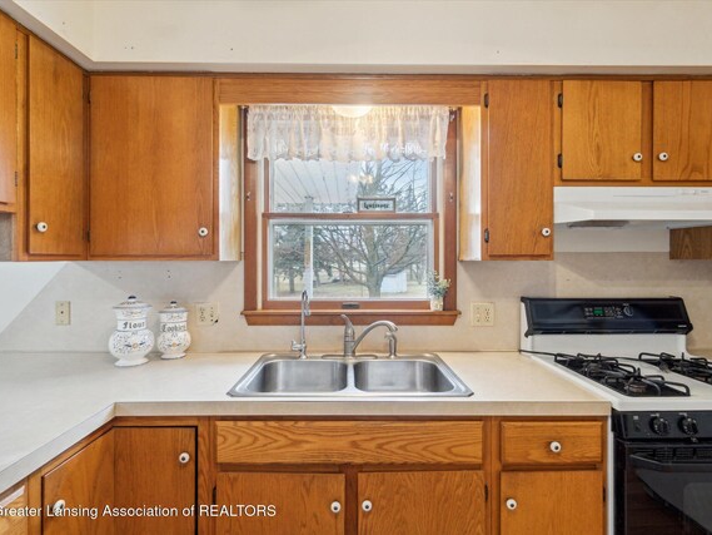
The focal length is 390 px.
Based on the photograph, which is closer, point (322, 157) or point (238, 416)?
point (238, 416)

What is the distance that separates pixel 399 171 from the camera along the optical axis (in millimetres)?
2045

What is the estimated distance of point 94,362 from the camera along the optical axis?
174 cm

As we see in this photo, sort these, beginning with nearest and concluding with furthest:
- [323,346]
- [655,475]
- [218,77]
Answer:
[655,475], [218,77], [323,346]

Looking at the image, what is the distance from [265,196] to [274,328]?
2.23 ft

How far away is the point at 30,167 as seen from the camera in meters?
1.36

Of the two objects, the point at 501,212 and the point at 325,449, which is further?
the point at 501,212

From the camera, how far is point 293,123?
6.13ft

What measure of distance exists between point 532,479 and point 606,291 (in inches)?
43.6

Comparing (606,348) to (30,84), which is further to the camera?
(606,348)

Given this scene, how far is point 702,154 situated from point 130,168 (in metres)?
2.40

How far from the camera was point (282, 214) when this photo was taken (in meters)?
2.00

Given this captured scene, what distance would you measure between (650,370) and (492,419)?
0.86 metres

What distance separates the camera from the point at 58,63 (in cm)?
147

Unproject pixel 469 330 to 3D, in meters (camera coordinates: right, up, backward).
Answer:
(0.57, -0.31, -1.95)

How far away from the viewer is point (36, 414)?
3.76 feet

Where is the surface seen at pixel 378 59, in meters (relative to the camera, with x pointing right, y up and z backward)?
(0.09, 0.84, -1.58)

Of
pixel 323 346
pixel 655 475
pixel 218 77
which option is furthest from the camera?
pixel 323 346

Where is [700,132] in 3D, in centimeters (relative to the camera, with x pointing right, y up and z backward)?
(145, 57, -166)

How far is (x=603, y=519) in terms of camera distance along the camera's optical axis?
1.29 metres

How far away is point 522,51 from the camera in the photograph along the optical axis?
5.23 ft

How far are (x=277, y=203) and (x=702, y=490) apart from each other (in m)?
1.98

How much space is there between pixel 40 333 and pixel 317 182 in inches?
61.3
